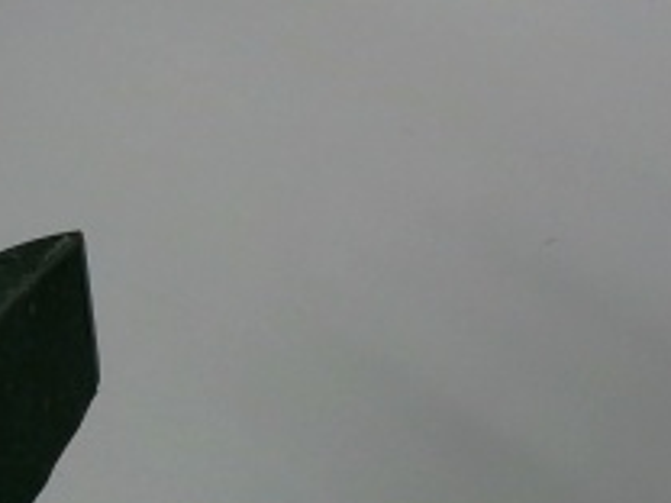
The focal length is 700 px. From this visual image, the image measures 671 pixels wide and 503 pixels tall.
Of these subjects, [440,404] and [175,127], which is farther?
[175,127]

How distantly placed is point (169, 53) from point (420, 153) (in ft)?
0.463

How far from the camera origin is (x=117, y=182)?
288 millimetres

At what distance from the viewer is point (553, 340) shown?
0.235 metres

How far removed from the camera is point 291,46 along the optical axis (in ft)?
1.130

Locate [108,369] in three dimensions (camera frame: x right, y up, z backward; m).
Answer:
(-0.075, -0.039, -0.234)

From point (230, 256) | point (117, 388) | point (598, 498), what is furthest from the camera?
point (230, 256)

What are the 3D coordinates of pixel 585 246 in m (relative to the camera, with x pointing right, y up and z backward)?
(0.093, 0.002, -0.260)

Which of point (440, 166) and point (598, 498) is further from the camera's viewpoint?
point (440, 166)

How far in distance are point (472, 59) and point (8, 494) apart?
302mm

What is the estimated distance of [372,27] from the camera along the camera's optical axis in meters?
0.353

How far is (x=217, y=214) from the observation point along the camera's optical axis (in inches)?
10.84

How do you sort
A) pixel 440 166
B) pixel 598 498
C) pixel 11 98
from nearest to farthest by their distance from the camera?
pixel 598 498 < pixel 440 166 < pixel 11 98

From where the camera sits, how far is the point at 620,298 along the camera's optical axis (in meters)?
0.245

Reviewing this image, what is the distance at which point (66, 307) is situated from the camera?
86mm

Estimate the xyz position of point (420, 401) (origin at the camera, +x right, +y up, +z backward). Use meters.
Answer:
(0.027, -0.047, -0.223)

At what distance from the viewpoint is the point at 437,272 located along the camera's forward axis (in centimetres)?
25.4

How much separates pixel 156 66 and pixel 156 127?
46mm

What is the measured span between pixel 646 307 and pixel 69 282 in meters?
0.210

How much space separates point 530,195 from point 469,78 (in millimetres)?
77

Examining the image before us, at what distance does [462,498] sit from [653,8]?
28.2 cm

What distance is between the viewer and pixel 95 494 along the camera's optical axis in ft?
0.680

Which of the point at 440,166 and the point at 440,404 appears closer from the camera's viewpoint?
the point at 440,404
